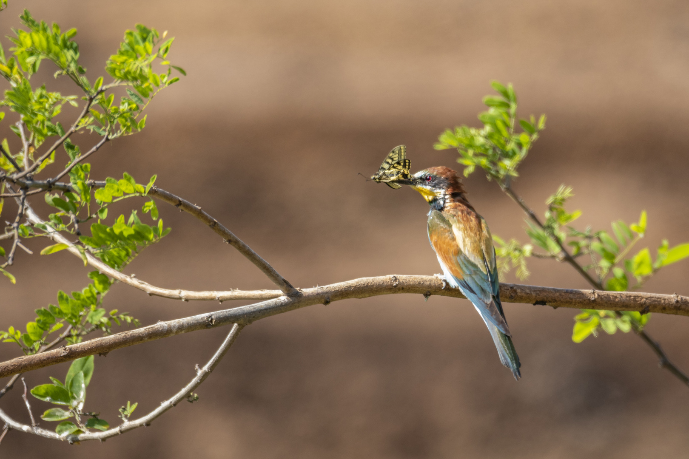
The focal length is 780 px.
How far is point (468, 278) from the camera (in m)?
0.768
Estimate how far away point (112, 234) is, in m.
0.561
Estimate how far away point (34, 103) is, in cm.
54.5
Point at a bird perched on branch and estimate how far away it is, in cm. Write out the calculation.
Pixel: (464, 250)
Endpoints: (426, 169), (519, 375)
Span in pixels = sqrt((519 - 426)**2 + (375 - 169)**2) = 226 px
Physical span ~ 23.5 cm
Depth = focal length * physical span / span in pixels = 780 * 23.5 / 226 = 81.1 cm
